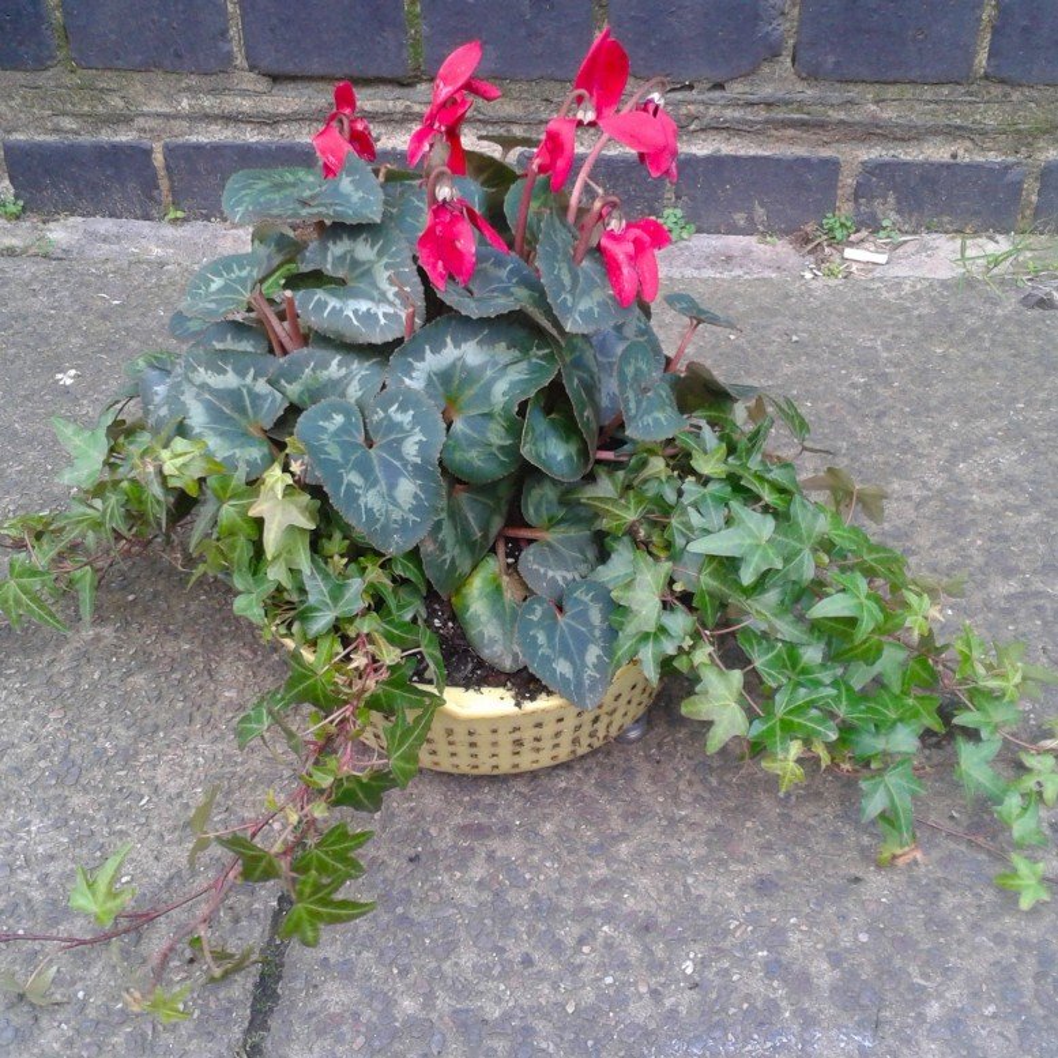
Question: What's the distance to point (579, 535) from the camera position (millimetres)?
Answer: around 1336 mm

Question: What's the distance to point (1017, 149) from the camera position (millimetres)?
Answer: around 2069 mm

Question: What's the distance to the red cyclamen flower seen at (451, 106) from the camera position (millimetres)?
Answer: around 1213 mm

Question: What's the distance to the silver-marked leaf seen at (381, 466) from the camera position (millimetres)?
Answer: around 1220 mm

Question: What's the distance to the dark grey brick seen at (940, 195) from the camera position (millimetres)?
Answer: around 2099 mm

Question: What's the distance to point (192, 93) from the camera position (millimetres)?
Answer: around 2095 mm

